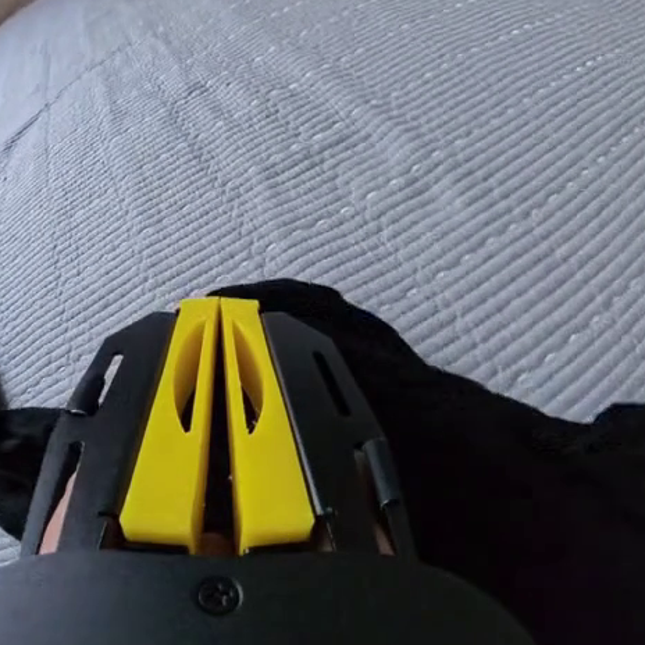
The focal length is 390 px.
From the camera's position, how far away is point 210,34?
1.192 ft

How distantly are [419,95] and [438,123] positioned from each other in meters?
0.035

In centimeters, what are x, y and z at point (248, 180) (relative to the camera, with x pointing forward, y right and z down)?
(26.2, -5.0, -10.1)

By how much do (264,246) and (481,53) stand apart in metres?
0.254

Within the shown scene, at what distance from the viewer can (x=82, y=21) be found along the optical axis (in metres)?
0.507

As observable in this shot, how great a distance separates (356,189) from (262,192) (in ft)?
0.212

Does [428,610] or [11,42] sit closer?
[428,610]

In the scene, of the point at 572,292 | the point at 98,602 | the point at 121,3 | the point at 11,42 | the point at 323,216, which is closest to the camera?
the point at 98,602

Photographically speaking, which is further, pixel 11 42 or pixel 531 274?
pixel 11 42

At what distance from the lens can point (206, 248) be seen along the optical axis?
0.805 feet

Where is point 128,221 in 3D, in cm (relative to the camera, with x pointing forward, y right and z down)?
(26.7, -14.7, -7.7)

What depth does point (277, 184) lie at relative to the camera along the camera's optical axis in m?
0.256

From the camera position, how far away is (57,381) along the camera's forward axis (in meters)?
0.223

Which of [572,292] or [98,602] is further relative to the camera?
[572,292]

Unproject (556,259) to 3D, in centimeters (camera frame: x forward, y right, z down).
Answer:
(20.5, 13.5, -3.2)

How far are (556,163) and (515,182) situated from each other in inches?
1.49

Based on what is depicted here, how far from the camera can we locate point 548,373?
7.29 inches

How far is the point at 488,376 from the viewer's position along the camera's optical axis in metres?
0.190

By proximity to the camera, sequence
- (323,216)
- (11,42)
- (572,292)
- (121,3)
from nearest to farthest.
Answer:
1. (572,292)
2. (323,216)
3. (121,3)
4. (11,42)

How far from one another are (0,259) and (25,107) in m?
0.314

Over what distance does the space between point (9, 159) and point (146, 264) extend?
13.21 inches

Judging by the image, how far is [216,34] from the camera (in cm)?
36.1

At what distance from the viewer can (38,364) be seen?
231 millimetres
